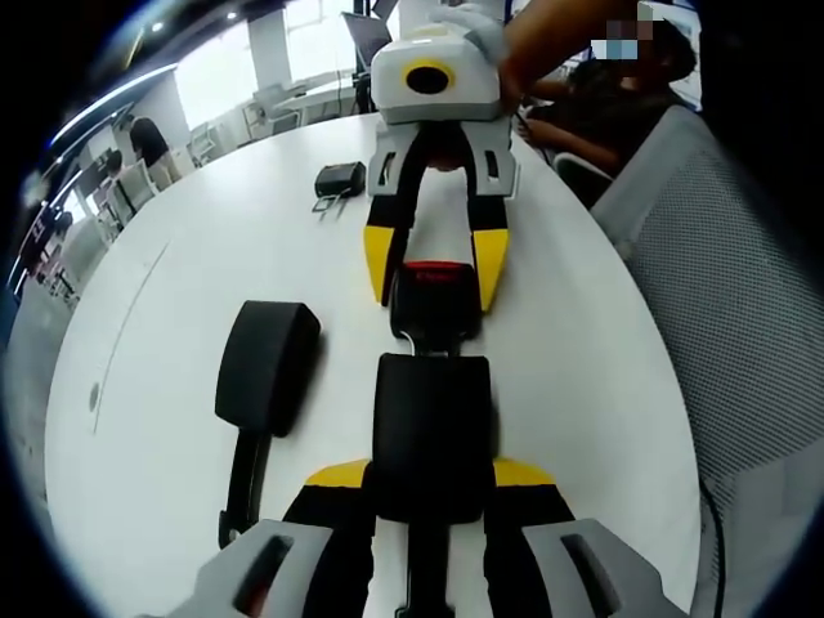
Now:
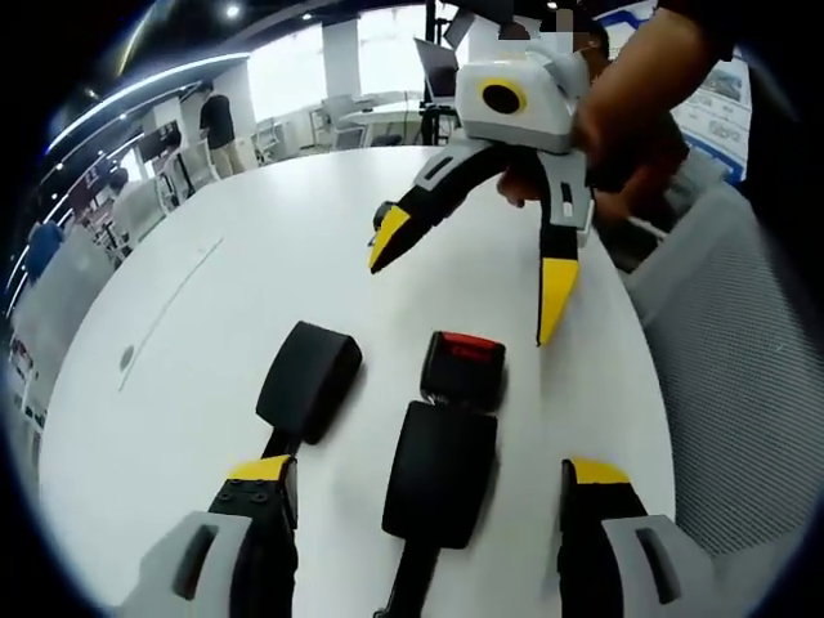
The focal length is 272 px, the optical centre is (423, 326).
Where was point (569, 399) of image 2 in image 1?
[557, 333]
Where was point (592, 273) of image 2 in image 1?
[554, 205]
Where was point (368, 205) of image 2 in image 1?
[309, 176]
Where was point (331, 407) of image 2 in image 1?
[296, 389]
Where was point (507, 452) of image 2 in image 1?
[502, 402]
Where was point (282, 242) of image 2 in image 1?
[225, 232]
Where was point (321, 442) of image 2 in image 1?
[292, 431]
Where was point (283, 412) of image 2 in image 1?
[245, 408]
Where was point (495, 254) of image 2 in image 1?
[447, 199]
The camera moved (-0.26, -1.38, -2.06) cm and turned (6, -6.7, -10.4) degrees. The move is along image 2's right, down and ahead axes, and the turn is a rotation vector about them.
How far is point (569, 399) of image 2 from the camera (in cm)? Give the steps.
In image 1: (557, 333)
Lens distortion: too large to triangulate
Depth ≈ 16.6 cm
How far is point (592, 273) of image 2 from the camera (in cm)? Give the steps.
In image 1: (554, 205)
Lens distortion: too large to triangulate
Depth ≈ 24.9 cm
